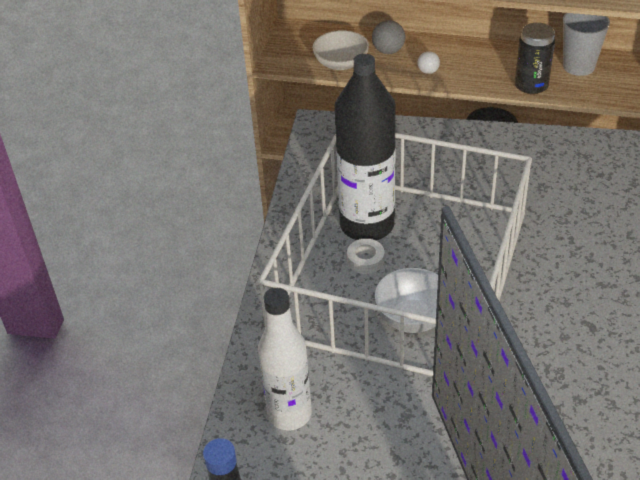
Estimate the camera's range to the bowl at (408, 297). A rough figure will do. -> That's 1.5 m.
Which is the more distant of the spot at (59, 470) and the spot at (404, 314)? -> The spot at (59, 470), I'd say.
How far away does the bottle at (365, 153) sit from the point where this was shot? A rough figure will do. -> The bottle at (365, 153) sits about 1.4 m away.
